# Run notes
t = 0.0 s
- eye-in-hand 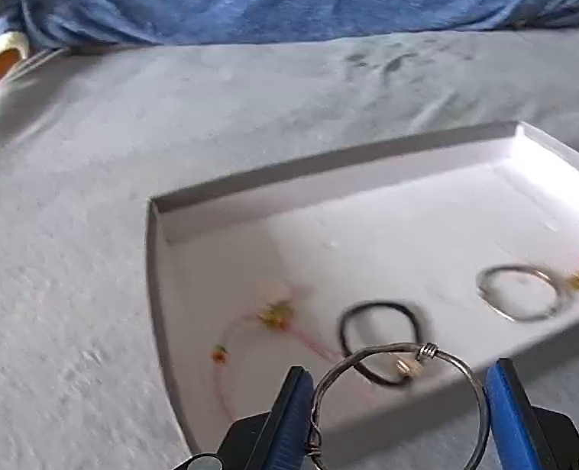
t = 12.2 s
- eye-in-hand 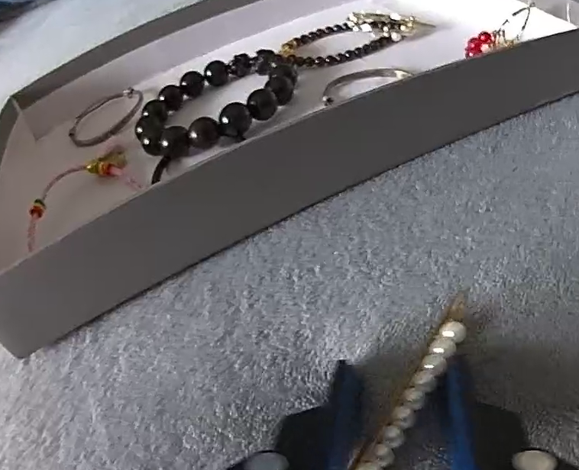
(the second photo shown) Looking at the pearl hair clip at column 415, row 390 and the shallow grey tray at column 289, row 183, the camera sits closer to the pearl hair clip.
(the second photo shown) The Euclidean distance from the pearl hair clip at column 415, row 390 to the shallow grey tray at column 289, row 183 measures 7.9 cm.
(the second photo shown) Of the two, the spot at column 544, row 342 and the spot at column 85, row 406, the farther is the spot at column 85, row 406.
